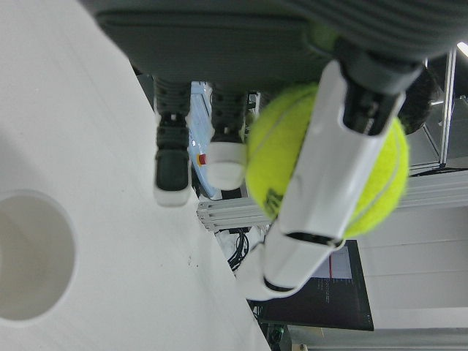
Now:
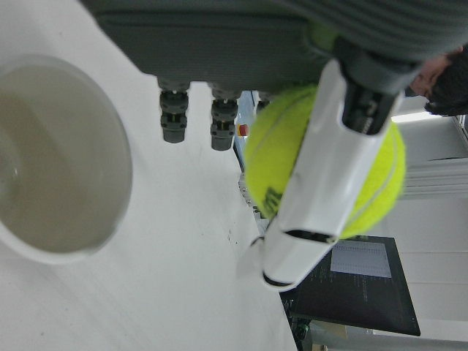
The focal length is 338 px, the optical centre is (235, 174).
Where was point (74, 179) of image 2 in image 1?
[37, 254]
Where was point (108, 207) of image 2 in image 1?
[62, 275]
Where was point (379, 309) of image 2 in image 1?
[339, 309]
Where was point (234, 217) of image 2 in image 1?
[194, 243]
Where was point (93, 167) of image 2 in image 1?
[50, 245]
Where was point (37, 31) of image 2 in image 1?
[2, 136]
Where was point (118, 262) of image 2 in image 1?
[83, 303]
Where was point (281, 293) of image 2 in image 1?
[251, 302]
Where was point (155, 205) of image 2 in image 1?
[113, 249]
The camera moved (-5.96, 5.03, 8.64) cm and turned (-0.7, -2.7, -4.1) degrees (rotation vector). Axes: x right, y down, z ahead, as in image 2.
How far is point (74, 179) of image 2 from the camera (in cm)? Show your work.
In image 1: (37, 254)
Lens distortion: small
Corrected for the turn = (37, 254) rotated by (0.7, 2.7, 4.1) degrees = (53, 234)
Disparity in y = 234 − 179 = 55 px
Pixels from centre = 234 − 174 = 60 px
Depth = (focal length × move down − pixels from centre × move ahead) ÷ disparity = (338 × 5.03 − 60 × 8.64) ÷ 55 = (1700.14 − 518.4) ÷ 55 = 1181.74 ÷ 55 = 21.5 cm
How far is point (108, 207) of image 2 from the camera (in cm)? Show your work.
In image 1: (62, 275)
Lens distortion: small
Corrected for the turn = (62, 275) rotated by (0.7, 2.7, 4.1) degrees = (76, 257)
Disparity in y = 257 − 207 = 50 px
Pixels from centre = 257 − 174 = 83 px
Depth = (focal length × move down − pixels from centre × move ahead) ÷ disparity = (338 × 5.03 − 83 × 8.64) ÷ 50 = (1700.14 − 717.12) ÷ 50 = 983.02 ÷ 50 = 19.7 cm
